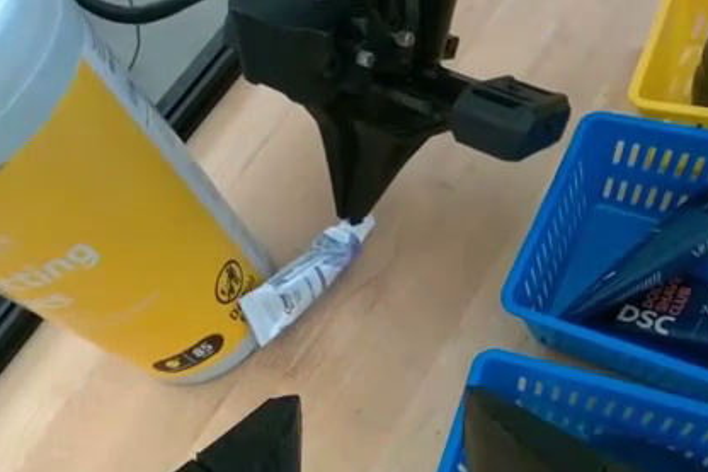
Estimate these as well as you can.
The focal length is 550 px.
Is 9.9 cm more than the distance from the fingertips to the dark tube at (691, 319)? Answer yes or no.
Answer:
No
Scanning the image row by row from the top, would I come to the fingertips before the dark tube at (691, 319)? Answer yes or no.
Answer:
No
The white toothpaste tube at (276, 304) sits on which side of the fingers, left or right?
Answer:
left
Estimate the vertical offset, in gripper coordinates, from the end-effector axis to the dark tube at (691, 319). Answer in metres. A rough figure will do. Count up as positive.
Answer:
-0.03
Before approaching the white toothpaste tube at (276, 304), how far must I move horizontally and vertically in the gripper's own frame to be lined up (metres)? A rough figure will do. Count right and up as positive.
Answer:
-0.04, -0.04
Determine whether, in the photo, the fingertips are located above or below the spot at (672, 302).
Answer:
Below
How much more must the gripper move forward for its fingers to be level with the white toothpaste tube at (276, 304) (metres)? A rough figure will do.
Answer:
0.19
